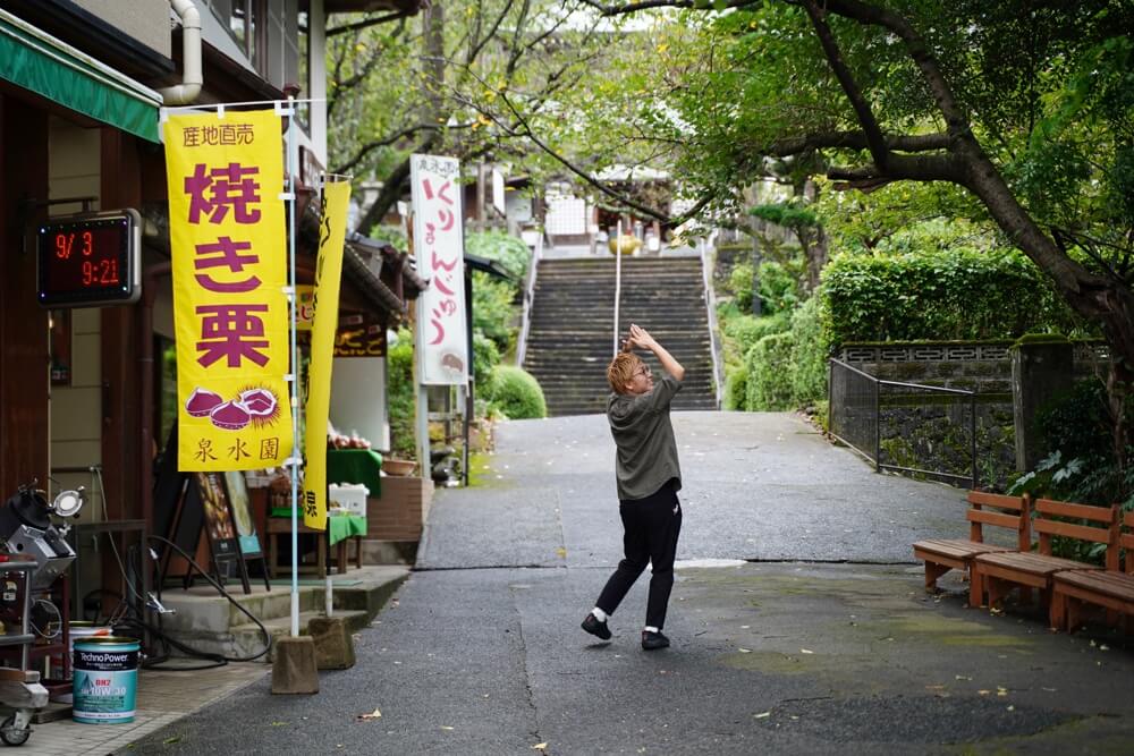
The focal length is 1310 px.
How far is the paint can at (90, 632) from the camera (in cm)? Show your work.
Edge pixels: (67, 668), (111, 628)
Real size ≈ 35.5 cm
Size in the image = √((111 − 67)² + (668 − 628)²) = 59 px
Depth = focal length × real size / size in the image = 1310 × 35.5 / 59 = 788.2 cm
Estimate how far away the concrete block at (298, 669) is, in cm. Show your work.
Edge pixels: (295, 636), (295, 695)
Real size ≈ 34.3 cm
Size in the image = 695 − 636 = 59 px
Depth = focal length × real size / size in the image = 1310 × 34.3 / 59 = 761.6 cm
